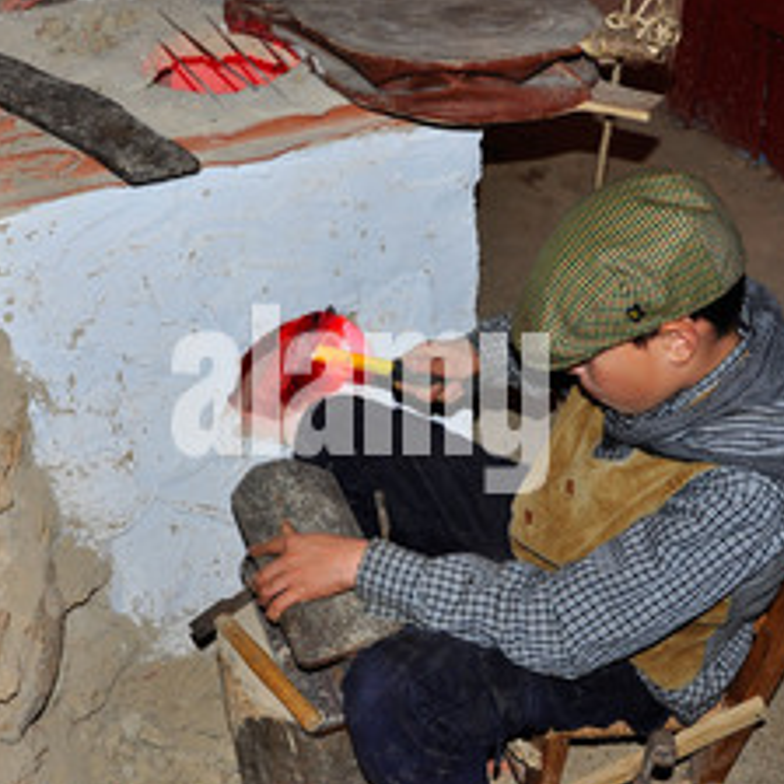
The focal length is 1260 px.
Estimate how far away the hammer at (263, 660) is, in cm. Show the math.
Opposite edges: (219, 601), (319, 733)
True size parallel to the image plane: about 33.6 cm
Size in the image = sqrt((319 - 219)^2 + (733 - 601)^2) = 166 px
Depth = focal length * true size / size in the image = 1260 * 33.6 / 166 = 255.0 cm
